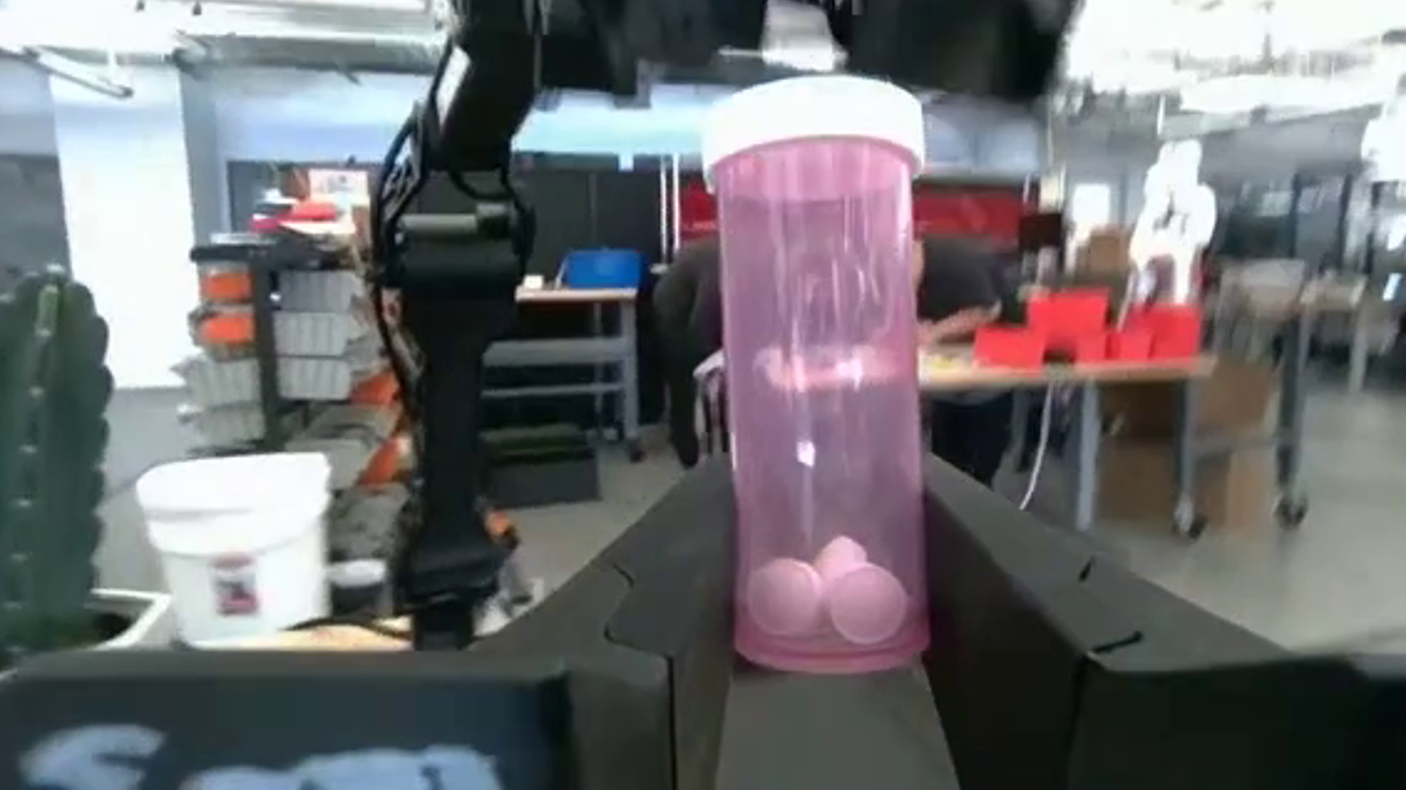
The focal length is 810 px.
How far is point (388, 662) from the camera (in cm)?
3.5
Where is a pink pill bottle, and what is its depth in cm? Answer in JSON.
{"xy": [816, 393], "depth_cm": 9.1}
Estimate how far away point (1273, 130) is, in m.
4.793
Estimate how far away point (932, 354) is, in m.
3.020
